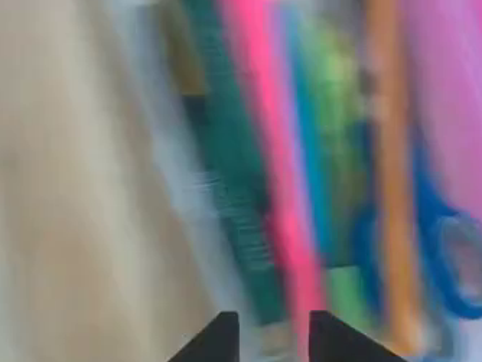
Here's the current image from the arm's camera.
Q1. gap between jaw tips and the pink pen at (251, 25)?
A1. ~11.8 centimeters.

